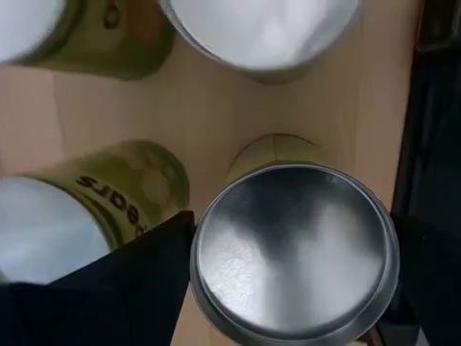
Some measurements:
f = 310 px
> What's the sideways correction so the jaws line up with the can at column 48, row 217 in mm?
Left by 94 mm.
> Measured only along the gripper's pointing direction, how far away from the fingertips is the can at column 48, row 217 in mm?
~8 mm.
